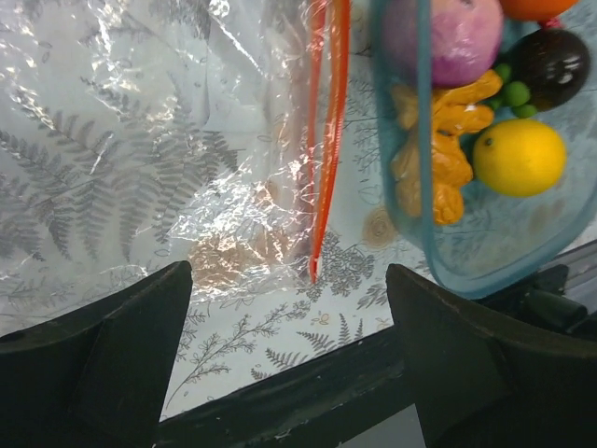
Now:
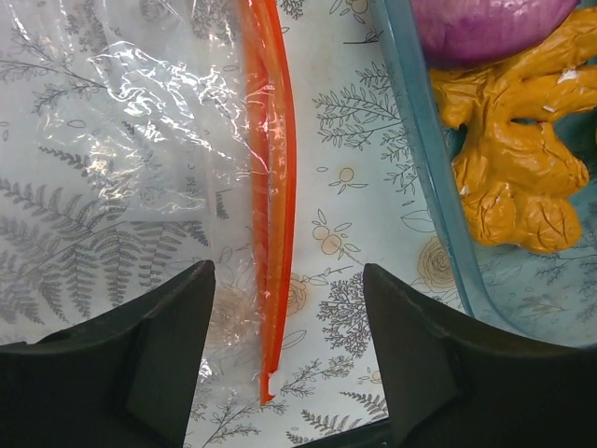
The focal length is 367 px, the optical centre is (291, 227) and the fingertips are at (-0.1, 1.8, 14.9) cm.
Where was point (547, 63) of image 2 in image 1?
[461, 97]
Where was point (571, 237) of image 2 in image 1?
[458, 215]
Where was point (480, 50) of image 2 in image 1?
[446, 80]
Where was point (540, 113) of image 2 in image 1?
[452, 129]
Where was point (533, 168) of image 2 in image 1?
[446, 164]
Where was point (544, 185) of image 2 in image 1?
[450, 177]
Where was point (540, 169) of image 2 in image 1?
[450, 166]
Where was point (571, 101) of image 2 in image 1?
[469, 124]
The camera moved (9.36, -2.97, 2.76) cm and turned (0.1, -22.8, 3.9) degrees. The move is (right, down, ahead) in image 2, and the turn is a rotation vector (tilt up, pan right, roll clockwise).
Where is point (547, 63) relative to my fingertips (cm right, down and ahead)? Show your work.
Same point in image 1: (461, 97)
Lens distortion: small
Without the rotation = (461, 97) rotated by (-0.1, 22.8, -3.9) degrees = (679, 33)
Disparity in x = 679 - 547 = 132 px
Pixels from centre = 679 - 291 = 388 px
Depth = (focal length × move right - pixels from centre × move ahead) / disparity = (367 × 9.36 - 388 × 2.76) / 132 = (3435.12 - 1070.88) / 132 = 2364.24 / 132 = 17.9 cm
Right of the camera ≈ 12.7 cm
Down from the camera ≈ -8.1 cm
From the fingertips = (right, down, depth) - fingertips = (12.7, -8.1, 17.9) - (-0.1, 1.8, 14.9) = (12.8, -9.9, 3.0) cm
Between the fingers? no
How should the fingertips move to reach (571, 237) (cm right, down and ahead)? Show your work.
Same point in image 1: (458, 215)
Lens distortion: small
Without the rotation = (458, 215) rotated by (-0.1, 22.8, -3.9) degrees = (686, 190)
Disparity in x = 686 - 571 = 115 px
Pixels from centre = 686 - 291 = 395 px
Depth = (focal length × move right - pixels from centre × move ahead) / disparity = (367 × 9.36 - 395 × 2.76) / 115 = (3435.12 - 1090.2) / 115 = 2344.92 / 115 = 20.4 cm
Right of the camera ≈ 15.8 cm
Down from the camera ≈ 0.6 cm
From the fingertips = (right, down, depth) - fingertips = (15.8, 0.6, 20.4) - (-0.1, 1.8, 14.9) = (15.9, -1.2, 5.5) cm
Between the fingers? no
